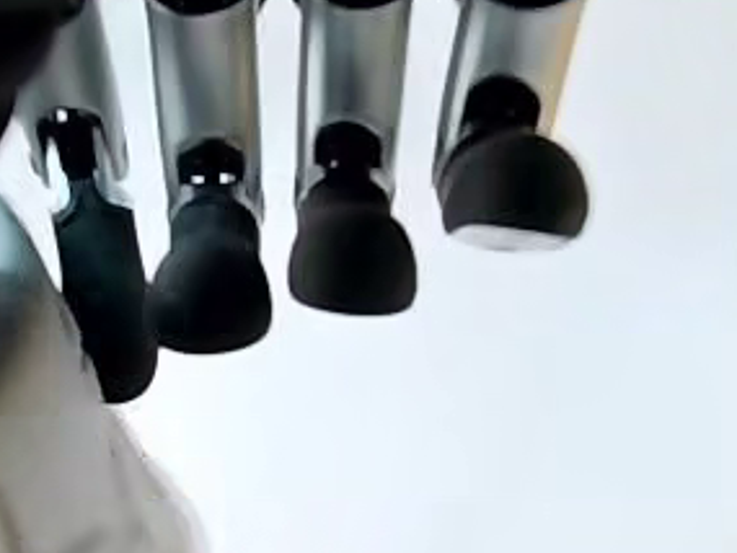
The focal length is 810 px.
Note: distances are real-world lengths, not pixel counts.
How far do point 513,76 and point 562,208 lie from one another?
24mm

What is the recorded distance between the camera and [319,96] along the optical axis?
0.519 feet

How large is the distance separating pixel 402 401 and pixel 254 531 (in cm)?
15.5

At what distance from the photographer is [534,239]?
140 mm

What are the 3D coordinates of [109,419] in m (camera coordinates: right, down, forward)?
(-0.031, 0.017, 0.093)

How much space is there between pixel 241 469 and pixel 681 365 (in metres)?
0.266

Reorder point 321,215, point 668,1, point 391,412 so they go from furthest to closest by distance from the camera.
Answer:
point 391,412, point 668,1, point 321,215

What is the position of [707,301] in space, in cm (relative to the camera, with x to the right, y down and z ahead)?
(14.4, 1.2, 40.1)

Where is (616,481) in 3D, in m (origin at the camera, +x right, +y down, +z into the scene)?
(0.121, 0.104, 0.442)

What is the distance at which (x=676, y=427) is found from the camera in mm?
423

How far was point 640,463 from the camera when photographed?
43.5 cm

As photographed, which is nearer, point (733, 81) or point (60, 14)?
point (60, 14)

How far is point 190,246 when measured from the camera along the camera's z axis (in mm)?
145

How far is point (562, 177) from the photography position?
0.450 feet

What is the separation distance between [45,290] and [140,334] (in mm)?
64

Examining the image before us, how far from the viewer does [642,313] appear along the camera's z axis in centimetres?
41.3

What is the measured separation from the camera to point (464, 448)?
468 mm

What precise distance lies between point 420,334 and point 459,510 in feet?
0.353

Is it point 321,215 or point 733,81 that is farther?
point 733,81

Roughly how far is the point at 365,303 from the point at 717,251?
0.274 metres

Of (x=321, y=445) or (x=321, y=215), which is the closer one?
(x=321, y=215)

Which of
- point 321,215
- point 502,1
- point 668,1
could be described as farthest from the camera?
point 668,1

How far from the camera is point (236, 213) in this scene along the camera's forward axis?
156 millimetres
